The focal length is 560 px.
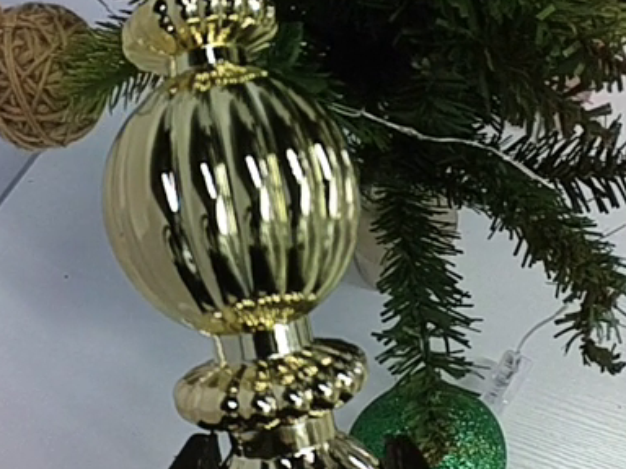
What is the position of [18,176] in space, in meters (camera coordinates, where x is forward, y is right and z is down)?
(0.504, -0.296, -0.053)

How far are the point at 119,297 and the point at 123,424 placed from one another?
10.1 centimetres

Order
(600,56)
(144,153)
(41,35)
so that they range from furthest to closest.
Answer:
(41,35) > (600,56) > (144,153)

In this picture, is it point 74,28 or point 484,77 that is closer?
point 484,77

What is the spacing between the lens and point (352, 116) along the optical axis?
14.9cm

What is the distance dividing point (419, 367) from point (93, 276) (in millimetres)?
320

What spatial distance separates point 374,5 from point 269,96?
5.9 centimetres

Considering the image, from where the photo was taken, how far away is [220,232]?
0.07 meters

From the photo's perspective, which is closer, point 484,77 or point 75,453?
point 484,77

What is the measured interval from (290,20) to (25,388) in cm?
38.9

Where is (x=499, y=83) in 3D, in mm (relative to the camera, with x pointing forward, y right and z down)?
(130, 47, -37)

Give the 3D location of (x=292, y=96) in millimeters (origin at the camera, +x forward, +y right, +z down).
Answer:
(81, -3, -20)

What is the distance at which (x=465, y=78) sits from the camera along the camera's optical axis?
13.2 centimetres

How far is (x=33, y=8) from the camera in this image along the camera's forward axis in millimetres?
160

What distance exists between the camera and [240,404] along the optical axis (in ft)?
0.24

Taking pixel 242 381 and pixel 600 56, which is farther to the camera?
pixel 600 56

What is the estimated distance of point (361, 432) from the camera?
24.5 centimetres

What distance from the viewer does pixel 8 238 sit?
0.46m

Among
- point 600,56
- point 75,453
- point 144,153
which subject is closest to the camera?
point 144,153

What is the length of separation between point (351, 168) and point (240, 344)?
0.03 meters

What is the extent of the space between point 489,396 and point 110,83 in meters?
0.31

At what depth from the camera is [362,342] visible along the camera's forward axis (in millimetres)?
381

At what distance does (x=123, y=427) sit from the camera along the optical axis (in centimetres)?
37.2
